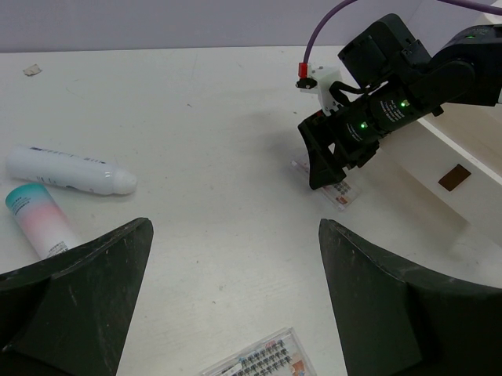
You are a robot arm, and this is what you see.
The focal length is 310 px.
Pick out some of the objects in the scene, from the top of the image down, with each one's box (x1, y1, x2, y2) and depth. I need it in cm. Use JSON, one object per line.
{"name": "white bottle", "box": [6, 146, 137, 195], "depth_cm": 38.9}
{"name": "clear plastic case", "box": [198, 328, 316, 376], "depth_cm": 36.0}

